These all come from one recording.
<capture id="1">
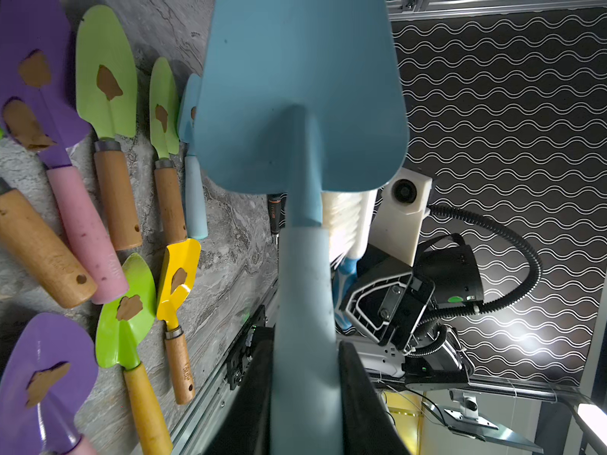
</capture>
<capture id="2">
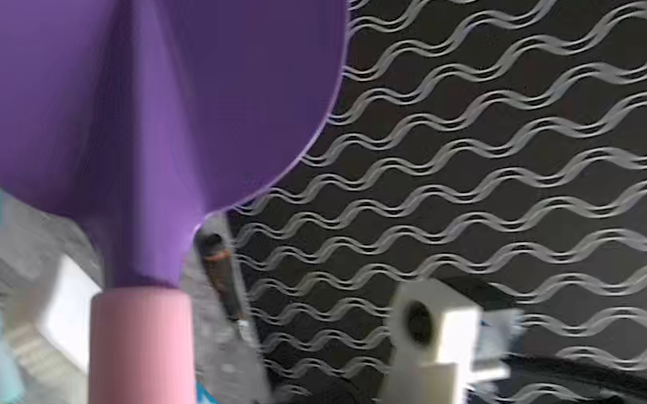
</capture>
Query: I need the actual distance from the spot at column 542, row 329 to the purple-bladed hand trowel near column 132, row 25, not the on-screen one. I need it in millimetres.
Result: 721
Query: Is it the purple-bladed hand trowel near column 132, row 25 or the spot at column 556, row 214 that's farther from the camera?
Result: spot at column 556, row 214
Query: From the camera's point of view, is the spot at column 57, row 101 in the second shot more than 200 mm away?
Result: No.
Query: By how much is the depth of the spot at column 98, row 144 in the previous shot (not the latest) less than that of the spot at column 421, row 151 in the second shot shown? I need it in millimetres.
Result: 521
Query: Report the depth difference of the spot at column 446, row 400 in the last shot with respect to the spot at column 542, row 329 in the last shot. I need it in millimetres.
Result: -462
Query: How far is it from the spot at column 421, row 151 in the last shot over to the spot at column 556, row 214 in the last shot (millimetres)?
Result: 158
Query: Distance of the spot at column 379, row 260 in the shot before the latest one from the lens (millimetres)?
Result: 224
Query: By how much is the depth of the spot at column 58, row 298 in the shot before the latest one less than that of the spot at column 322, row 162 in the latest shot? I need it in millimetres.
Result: 587
